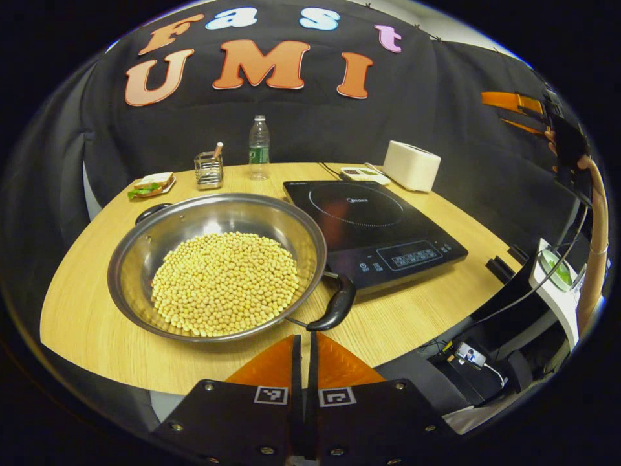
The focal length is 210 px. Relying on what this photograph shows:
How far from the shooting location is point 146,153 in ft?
2.027

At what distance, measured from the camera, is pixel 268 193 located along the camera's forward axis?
0.532 meters

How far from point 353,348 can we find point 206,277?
0.703 feet

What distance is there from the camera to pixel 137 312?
0.147m

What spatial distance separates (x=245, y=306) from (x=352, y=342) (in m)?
0.136

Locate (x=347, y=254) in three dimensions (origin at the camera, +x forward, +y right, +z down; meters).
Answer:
(0.275, 0.051, 0.032)

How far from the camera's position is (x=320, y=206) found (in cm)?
38.1

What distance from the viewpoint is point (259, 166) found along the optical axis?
58.1 cm

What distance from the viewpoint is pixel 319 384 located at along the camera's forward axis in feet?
0.256

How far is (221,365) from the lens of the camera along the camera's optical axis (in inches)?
6.54

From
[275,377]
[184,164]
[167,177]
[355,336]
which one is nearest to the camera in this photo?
[275,377]

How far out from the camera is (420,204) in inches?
22.02

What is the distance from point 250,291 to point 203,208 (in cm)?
18.4

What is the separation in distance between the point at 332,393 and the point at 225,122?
2.951 ft

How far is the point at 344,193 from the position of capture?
441 millimetres

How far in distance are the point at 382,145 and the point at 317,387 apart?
41.98 inches

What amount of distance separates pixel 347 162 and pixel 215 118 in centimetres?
63.4

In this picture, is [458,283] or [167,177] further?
[167,177]

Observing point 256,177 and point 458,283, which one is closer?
point 458,283

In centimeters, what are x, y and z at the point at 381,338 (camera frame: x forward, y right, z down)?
(21.7, 9.0, 14.9)

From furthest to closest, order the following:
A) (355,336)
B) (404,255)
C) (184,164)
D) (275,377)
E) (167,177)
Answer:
(184,164) > (167,177) > (404,255) > (355,336) > (275,377)

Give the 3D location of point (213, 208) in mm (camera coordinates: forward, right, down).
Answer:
(322, -164, -49)

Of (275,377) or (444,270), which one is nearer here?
(275,377)
